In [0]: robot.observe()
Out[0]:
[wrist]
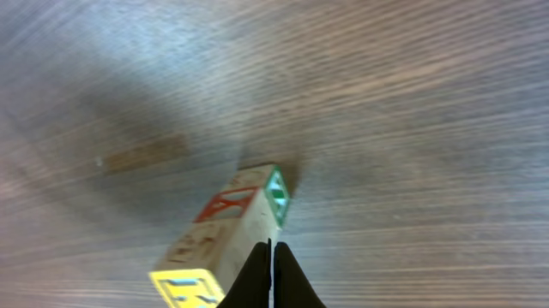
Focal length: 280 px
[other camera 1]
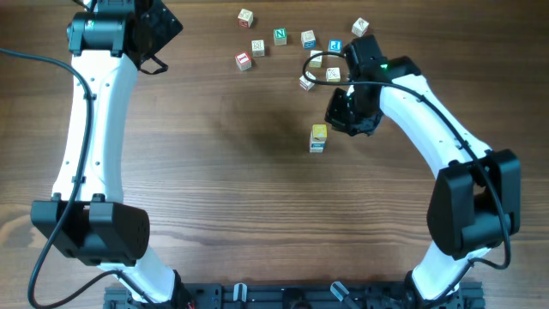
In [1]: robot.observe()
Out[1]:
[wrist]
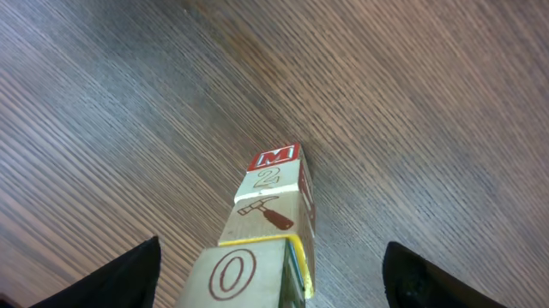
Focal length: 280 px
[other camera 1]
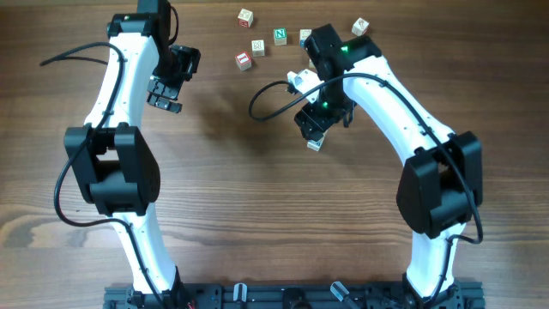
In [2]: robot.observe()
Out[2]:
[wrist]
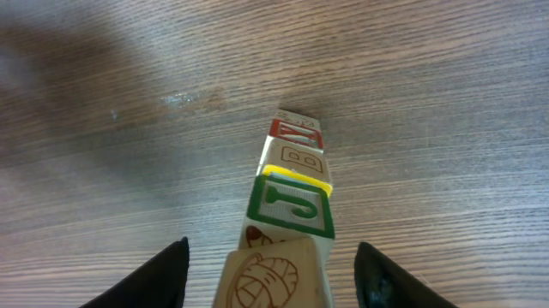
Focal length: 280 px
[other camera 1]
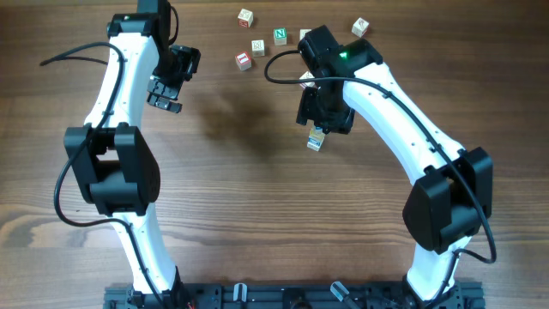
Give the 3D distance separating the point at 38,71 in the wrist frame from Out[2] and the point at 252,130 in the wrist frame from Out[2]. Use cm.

16.1 centimeters

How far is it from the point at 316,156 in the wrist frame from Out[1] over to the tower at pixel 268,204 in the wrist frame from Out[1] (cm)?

7.2 centimeters

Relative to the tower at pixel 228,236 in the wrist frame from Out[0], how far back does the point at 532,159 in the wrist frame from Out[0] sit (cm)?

2.0 centimeters

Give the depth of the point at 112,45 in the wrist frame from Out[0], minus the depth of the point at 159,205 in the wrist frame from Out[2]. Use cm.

-7.0 centimeters

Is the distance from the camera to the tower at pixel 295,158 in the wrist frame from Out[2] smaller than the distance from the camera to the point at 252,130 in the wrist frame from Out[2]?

yes

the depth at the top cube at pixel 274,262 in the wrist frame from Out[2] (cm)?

6.9 centimeters

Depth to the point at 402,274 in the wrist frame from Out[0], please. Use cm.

18.6 centimeters

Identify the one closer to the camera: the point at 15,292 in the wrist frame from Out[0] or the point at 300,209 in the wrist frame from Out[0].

the point at 300,209 in the wrist frame from Out[0]

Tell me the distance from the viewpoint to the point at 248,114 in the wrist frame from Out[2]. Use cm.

19.9 centimeters

